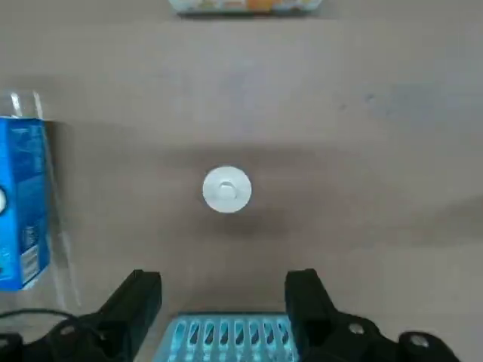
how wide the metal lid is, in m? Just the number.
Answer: 0.061
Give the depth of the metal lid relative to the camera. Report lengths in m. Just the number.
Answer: 0.362
